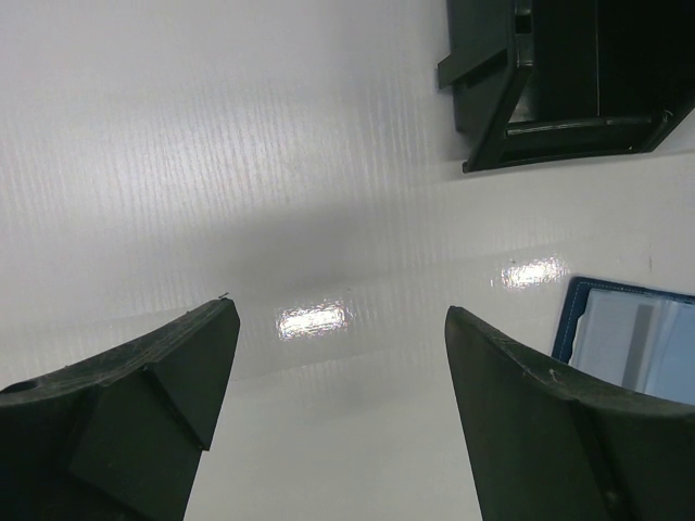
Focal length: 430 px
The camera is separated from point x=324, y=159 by 0.238 meters.
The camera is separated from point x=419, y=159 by 0.250 meters.
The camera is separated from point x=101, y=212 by 0.219 meters.
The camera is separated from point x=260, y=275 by 0.240 meters.
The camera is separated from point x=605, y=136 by 0.226 meters.
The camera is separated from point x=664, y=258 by 0.296 meters.
